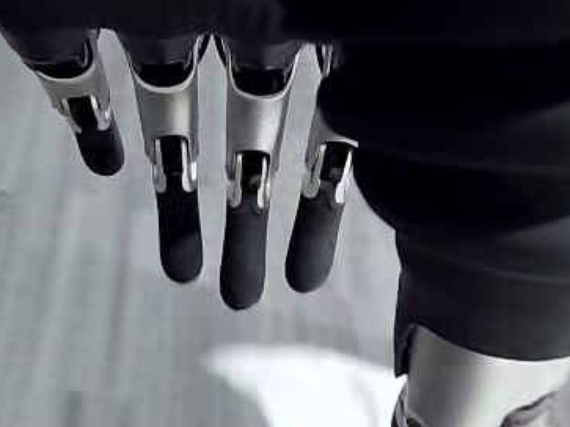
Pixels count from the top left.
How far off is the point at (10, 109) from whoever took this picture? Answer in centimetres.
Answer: 70
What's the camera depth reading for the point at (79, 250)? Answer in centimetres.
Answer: 65
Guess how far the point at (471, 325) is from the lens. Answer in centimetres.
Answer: 8
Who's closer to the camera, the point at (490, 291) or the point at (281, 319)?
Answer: point at (490, 291)
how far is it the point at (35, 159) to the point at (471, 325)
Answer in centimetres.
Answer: 73
